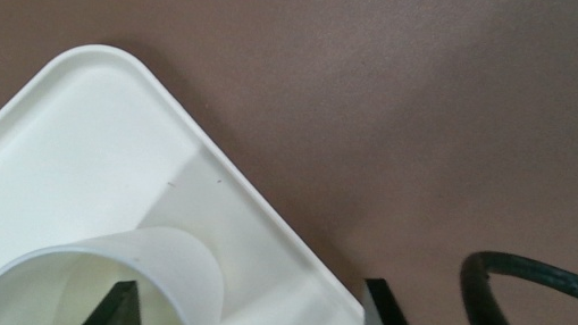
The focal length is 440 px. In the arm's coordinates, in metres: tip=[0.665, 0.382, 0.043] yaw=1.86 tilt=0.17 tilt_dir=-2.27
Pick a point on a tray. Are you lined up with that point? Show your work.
Tray: at (85, 141)
Going straight down, the gripper lands at: (264, 262)
Offset right in the picture ≈ -0.085 m
Offset up in the picture ≈ 0.057 m
Picture right, in the arm's axes = (cos(yaw), sin(yaw)) = (cos(1.86), sin(1.86)) = (-0.285, 0.958)
Picture up, in the arm's axes = (-sin(yaw), cos(yaw)) = (-0.958, -0.285)
Move = offset right × picture right + offset up × picture up = -0.085 × (-0.285, 0.958) + 0.057 × (-0.958, -0.285) = (-0.030, -0.098) m
Target = tip + move = (0.665, 0.382) + (-0.030, -0.098) = (0.635, 0.284) m
Distance to move = √((-0.030)² + (-0.098)²) = 0.102 m
Lined up (within 0.02 m)? 0.102 ≥ 0.02, so no
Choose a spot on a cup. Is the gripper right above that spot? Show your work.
Cup: at (169, 271)
Going straight down, the gripper lands at: (264, 262)
Offset right in the picture ≈ -0.023 m
Offset up in the picture ≈ 0.013 m, ignoring height (the point only appears below the landing spot because of the viewpoint)
Picture right, in the arm's axes = (cos(yaw), sin(yaw)) = (cos(1.86), sin(1.86)) = (-0.285, 0.958)
Picture up, in the arm's axes = (-sin(yaw), cos(yaw)) = (-0.958, -0.285)
Move = offset right × picture right + offset up × picture up = -0.023 × (-0.285, 0.958) + 0.013 × (-0.958, -0.285) = (-0.006, -0.026) m
Target = tip + move = (0.665, 0.382) + (-0.006, -0.026) = (0.659, 0.356) m
Distance to move = √((-0.006)² + (-0.026)²) = 0.027 m
Lined up (within 0.02 m)? 0.027 ≥ 0.02, so no
